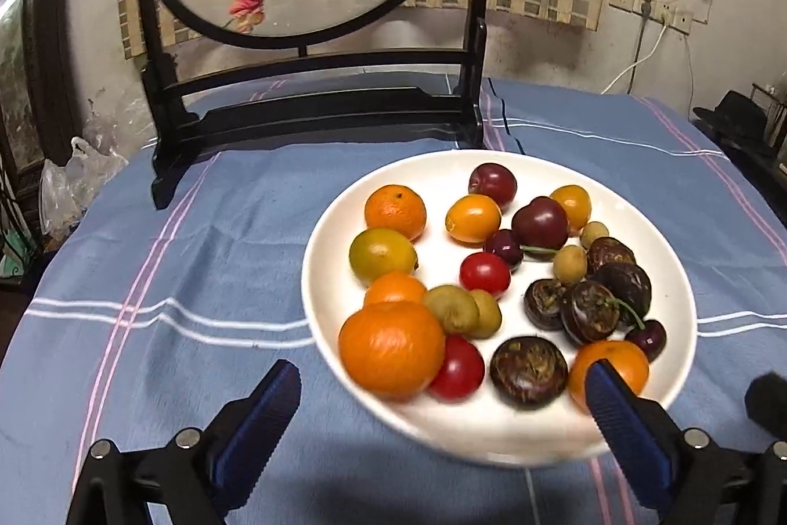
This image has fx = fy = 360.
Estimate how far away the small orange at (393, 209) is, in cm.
24.6
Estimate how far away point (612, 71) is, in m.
0.929
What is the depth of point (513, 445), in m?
0.145
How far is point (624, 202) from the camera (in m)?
0.265
